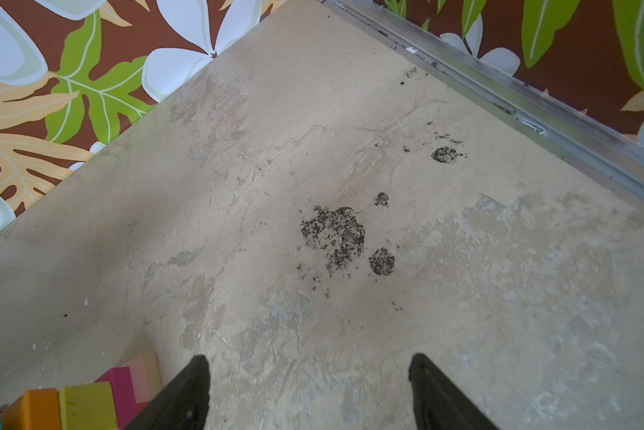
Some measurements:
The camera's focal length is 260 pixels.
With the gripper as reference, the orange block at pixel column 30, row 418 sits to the left.
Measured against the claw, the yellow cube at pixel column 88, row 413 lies left.
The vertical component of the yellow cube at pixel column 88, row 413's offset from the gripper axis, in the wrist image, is 7.3 centimetres down.
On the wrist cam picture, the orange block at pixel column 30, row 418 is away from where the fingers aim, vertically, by 5.4 centimetres down.
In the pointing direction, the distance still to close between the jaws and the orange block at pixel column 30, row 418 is 1.4 centimetres.
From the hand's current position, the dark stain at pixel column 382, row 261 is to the right.
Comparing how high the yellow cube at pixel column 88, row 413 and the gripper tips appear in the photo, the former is lower.
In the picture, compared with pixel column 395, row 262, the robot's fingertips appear lower.
